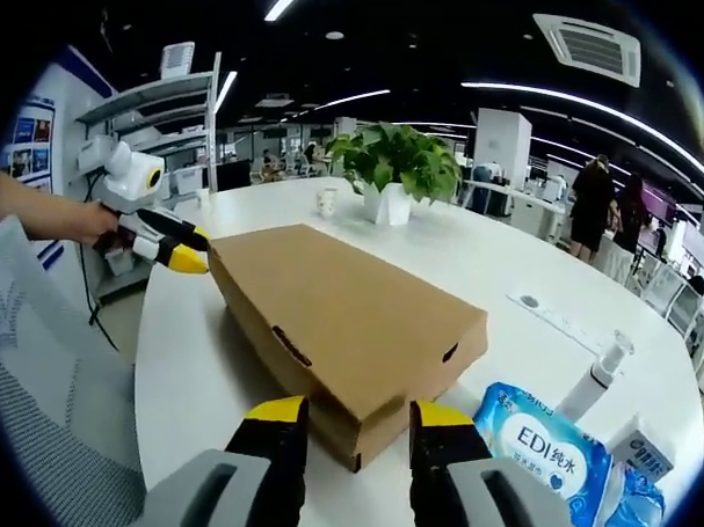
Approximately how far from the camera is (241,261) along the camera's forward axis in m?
0.217

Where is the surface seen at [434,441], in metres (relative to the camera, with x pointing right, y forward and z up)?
(0.029, 0.065, -0.062)

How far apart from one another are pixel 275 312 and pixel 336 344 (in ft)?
0.159

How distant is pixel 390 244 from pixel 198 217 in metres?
0.735

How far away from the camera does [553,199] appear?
11.783 feet

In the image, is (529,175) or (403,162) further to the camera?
(529,175)

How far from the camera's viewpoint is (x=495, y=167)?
3869mm

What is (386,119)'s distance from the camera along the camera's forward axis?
5.889 meters

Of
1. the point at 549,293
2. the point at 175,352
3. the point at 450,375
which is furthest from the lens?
the point at 549,293

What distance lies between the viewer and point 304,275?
199mm

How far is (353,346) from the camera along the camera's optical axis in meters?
0.125

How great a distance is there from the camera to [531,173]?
4681 mm

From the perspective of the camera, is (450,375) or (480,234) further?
(480,234)

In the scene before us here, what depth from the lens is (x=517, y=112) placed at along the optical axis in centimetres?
372.3

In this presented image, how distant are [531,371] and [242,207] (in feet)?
3.305

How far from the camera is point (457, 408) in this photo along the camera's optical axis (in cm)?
19.3

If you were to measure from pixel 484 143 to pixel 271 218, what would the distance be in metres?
5.637

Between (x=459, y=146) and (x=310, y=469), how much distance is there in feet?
22.527

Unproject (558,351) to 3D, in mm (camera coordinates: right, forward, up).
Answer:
(306, 249, -122)

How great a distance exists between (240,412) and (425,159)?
0.639m

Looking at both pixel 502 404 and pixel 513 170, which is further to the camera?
pixel 513 170

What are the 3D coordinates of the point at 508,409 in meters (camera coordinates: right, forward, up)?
(0.136, 0.152, -0.123)

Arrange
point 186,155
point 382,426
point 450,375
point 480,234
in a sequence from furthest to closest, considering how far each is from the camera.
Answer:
1. point 186,155
2. point 480,234
3. point 450,375
4. point 382,426
